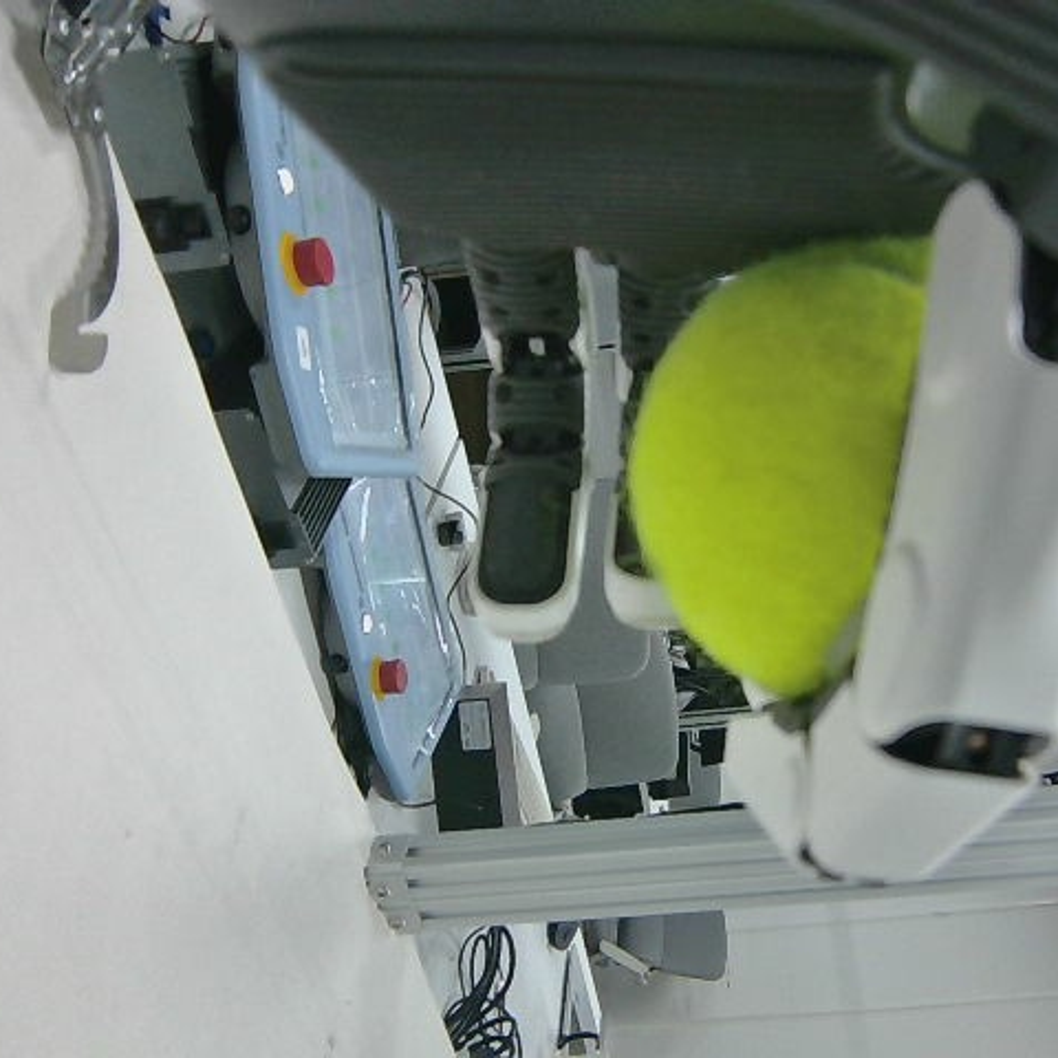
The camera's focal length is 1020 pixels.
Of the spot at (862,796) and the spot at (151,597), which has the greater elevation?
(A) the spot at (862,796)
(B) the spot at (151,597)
(A)
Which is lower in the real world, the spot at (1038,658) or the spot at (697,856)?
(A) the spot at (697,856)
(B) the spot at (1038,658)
(A)
